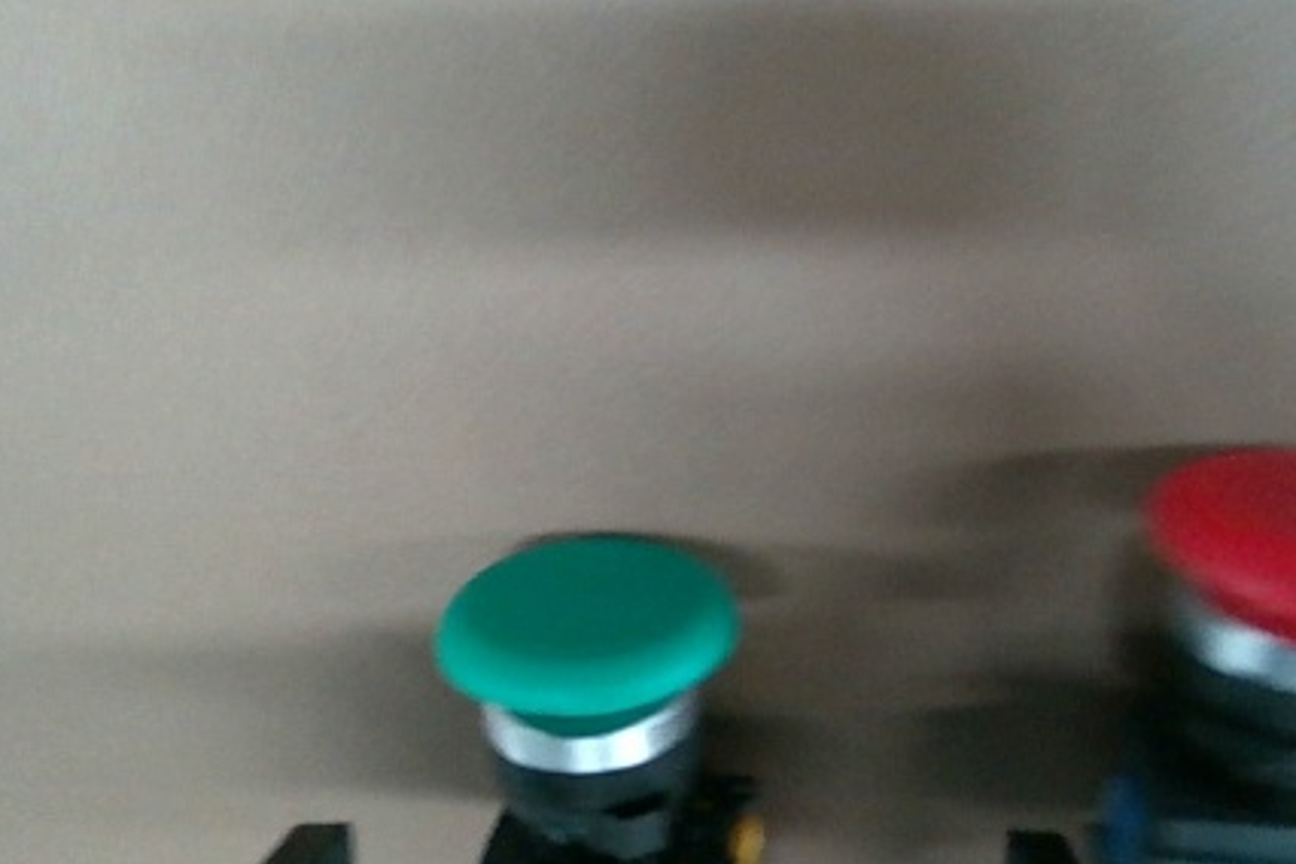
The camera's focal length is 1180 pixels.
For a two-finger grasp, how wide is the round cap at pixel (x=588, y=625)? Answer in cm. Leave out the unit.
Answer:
3.9
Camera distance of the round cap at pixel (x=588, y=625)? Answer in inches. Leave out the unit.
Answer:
6.0
